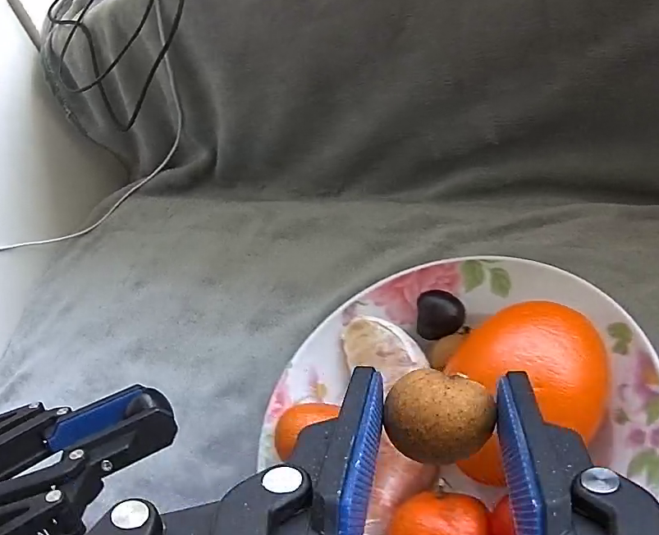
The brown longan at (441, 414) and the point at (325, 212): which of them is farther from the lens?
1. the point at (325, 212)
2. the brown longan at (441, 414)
1
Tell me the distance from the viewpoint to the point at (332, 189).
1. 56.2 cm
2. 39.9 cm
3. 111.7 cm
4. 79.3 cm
2
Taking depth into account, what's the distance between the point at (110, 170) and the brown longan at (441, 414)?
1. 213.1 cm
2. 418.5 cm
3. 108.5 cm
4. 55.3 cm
4
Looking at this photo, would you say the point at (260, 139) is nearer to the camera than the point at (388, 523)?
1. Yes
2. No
2
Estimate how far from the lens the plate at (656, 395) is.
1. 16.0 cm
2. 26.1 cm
1
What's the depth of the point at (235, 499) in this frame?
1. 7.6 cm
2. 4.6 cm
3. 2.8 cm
1
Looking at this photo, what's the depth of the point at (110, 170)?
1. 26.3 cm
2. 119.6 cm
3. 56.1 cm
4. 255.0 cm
3
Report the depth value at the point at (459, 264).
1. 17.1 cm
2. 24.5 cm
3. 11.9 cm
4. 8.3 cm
2
